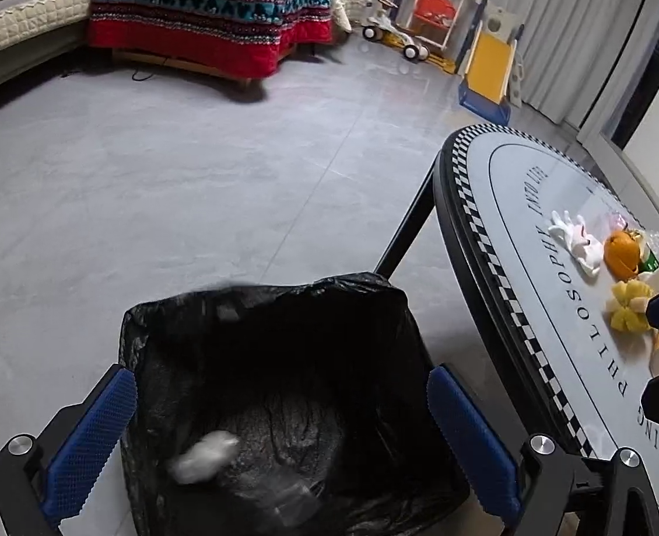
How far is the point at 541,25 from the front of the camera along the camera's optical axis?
8.267ft

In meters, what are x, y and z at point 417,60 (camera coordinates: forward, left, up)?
(2.610, -0.784, 1.727)

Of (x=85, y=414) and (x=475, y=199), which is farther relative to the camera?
(x=475, y=199)

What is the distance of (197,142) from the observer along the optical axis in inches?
38.64

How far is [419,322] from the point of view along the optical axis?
79.2 centimetres

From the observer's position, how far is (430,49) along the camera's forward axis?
2733 millimetres

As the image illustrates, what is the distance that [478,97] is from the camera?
7.378 feet

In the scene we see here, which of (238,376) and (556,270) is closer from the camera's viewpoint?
(556,270)

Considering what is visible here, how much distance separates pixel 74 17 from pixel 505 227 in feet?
5.28

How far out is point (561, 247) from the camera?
36.1 centimetres

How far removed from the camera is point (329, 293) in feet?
1.52

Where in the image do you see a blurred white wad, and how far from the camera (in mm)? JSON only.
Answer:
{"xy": [203, 456], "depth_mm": 354}

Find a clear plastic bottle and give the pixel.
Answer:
(291, 503)

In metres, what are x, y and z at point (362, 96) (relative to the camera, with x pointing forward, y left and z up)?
(1.598, -0.177, 0.825)

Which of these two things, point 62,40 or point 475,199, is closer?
point 475,199

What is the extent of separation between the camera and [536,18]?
8.160 feet

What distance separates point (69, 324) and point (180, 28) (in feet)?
3.84

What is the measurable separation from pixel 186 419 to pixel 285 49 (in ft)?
5.37

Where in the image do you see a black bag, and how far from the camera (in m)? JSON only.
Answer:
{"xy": [270, 307], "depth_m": 0.433}

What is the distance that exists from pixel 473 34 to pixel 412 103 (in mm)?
1758

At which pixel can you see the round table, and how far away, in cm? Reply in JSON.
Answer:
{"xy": [515, 185], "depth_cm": 42.2}
